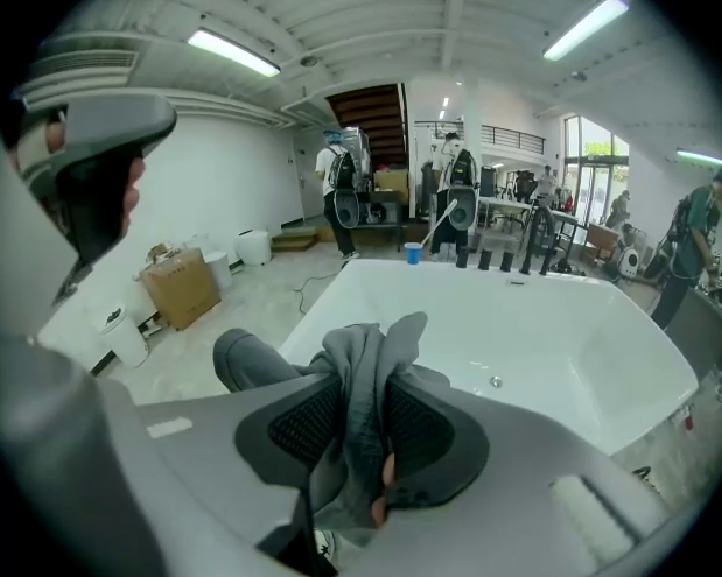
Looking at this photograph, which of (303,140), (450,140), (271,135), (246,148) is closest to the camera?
(450,140)

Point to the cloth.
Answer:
[365, 337]

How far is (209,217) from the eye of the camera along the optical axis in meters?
1.979

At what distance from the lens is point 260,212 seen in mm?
2904

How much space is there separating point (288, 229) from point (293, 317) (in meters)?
2.720

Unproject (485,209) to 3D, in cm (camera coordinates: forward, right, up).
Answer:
(216.7, 185.8, 119.0)

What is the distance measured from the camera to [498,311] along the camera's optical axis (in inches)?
24.48

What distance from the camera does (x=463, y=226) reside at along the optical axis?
1696 mm

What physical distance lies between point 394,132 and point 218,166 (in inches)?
127.65

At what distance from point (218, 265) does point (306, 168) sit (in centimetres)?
351.6

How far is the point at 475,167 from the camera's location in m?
1.452

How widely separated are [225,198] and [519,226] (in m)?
5.062

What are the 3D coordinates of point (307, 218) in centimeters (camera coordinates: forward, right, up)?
(432.9, -140.3, 182.3)

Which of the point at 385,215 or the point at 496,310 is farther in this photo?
the point at 385,215

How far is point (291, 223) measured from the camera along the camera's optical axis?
12.366 feet

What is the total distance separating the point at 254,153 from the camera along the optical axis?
2454 millimetres

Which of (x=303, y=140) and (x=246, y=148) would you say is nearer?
(x=246, y=148)

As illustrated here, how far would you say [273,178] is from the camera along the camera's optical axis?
3026 millimetres
